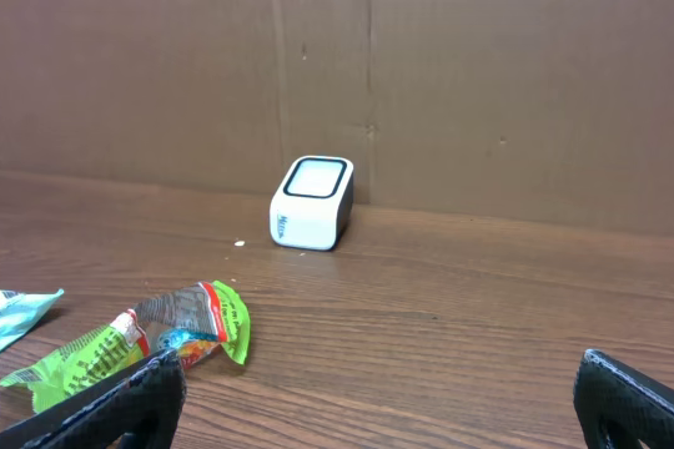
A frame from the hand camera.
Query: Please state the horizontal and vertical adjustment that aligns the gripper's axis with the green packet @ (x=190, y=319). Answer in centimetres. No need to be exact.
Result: 16 cm to the left, 14 cm down
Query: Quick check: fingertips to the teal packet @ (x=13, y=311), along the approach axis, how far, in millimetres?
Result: 227 mm
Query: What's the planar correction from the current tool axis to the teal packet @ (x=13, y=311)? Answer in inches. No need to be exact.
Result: 13 in to the left, 6 in down
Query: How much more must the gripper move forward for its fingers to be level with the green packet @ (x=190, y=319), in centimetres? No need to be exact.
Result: 20 cm
